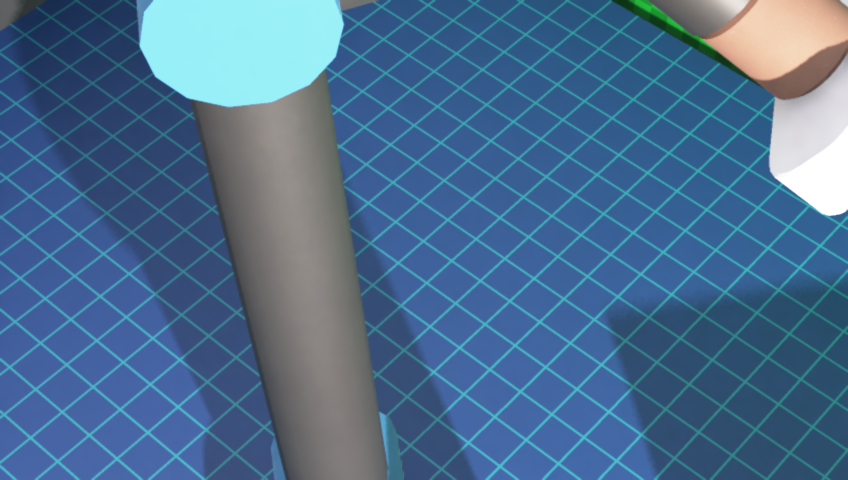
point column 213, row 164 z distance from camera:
22 inches
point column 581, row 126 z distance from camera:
41 inches
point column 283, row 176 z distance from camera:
21 inches
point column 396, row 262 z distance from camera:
38 inches
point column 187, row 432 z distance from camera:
35 inches
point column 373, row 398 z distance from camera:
27 inches
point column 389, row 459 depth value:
29 inches
